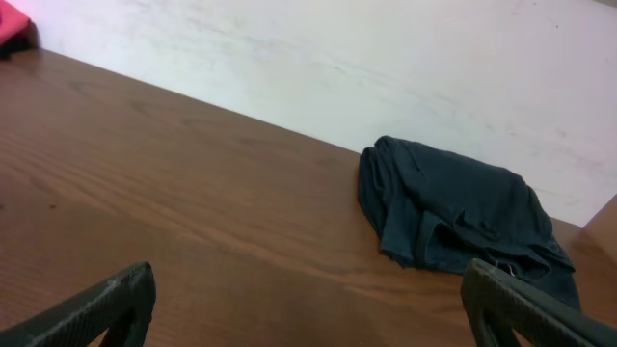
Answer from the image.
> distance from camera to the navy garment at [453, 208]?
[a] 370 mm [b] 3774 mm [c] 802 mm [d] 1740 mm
a
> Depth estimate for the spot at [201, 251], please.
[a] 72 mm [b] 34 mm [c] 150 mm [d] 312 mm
d
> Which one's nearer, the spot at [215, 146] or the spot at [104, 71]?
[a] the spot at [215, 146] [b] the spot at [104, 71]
a
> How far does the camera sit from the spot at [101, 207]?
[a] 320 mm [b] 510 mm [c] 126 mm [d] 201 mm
a
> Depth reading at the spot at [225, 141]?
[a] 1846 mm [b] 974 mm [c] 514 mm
c
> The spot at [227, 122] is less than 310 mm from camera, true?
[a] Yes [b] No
b
